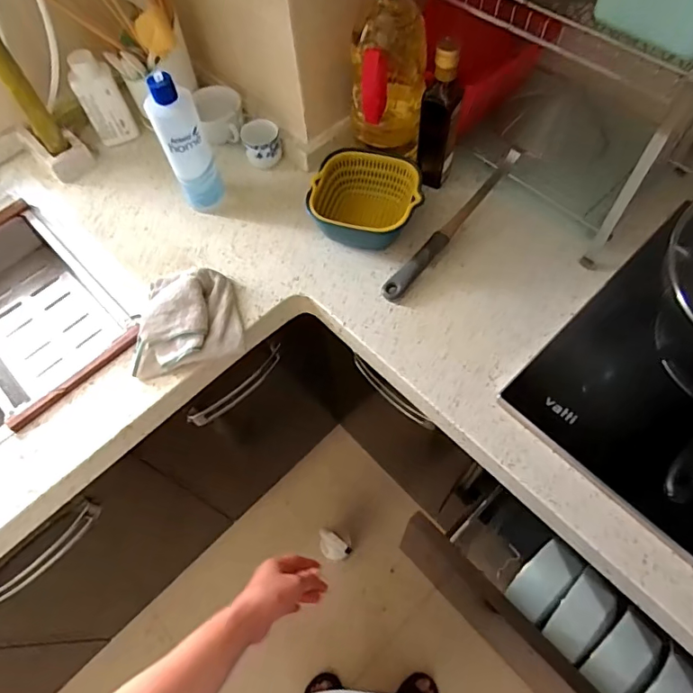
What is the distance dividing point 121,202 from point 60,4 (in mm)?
282

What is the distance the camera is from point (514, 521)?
868 millimetres

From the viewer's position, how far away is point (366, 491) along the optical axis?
134.6cm

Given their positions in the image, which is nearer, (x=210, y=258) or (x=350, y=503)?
(x=210, y=258)

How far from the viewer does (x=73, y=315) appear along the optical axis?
80.9 cm

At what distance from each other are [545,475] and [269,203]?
1.889 feet

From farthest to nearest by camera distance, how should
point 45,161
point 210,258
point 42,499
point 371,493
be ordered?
point 371,493
point 45,161
point 210,258
point 42,499

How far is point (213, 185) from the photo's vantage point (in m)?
0.763

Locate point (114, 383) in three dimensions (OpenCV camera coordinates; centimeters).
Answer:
(-30.7, 4.9, 66.8)

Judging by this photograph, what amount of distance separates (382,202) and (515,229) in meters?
0.202

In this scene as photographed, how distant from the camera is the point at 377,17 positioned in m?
0.625

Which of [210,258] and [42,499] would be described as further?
[210,258]

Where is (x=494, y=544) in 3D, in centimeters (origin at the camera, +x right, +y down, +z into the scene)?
(25.7, 34.5, 87.5)

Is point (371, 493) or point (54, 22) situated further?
point (371, 493)

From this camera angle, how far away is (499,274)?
28.90 inches

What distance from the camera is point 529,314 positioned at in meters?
0.689

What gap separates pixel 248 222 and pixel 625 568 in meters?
0.681

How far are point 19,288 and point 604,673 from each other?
3.403ft

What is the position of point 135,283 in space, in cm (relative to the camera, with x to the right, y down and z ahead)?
(-31.5, -9.3, 75.1)

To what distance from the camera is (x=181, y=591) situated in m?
1.211

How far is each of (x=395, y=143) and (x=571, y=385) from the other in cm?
45.4

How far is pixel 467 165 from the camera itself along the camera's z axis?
82.7 cm

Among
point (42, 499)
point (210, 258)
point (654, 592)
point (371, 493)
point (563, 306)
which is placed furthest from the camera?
point (371, 493)
